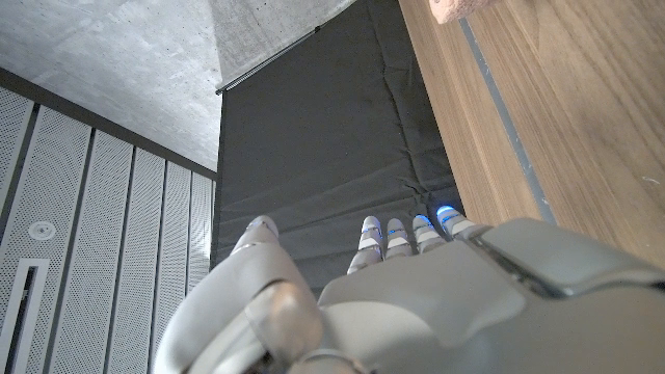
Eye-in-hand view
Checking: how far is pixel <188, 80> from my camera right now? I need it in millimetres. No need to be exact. Measured from the camera, pixel <188, 80> is 1119mm away.
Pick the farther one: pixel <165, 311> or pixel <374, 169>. Comparing pixel <165, 311> with pixel <374, 169>, the object at greater depth is pixel <165, 311>.
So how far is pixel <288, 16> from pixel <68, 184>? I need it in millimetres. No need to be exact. The estimated distance from pixel <68, 184> to pixel <288, 16> is 1225mm.
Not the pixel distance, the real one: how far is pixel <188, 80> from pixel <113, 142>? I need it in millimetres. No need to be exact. The straight-line distance between pixel <188, 80> and pixel <113, 142> is 591mm.
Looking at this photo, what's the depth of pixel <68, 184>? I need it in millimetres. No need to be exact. The range from the camera to pixel <68, 184> is 1070mm.
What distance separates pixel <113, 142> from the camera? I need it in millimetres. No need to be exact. Pixel <113, 142> has a depth from the camera of 1278mm.
